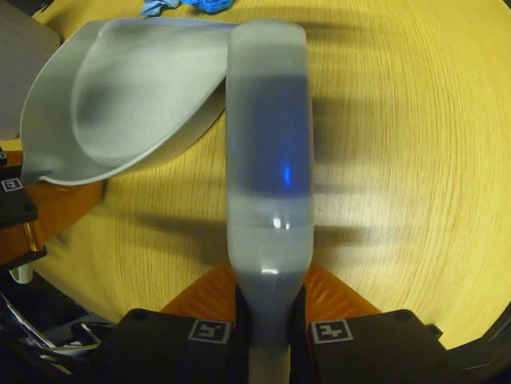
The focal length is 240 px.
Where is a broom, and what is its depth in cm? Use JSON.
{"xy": [268, 147], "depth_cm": 8.1}
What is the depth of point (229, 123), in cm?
8.6
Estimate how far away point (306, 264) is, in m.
0.09
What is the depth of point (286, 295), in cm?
8.5
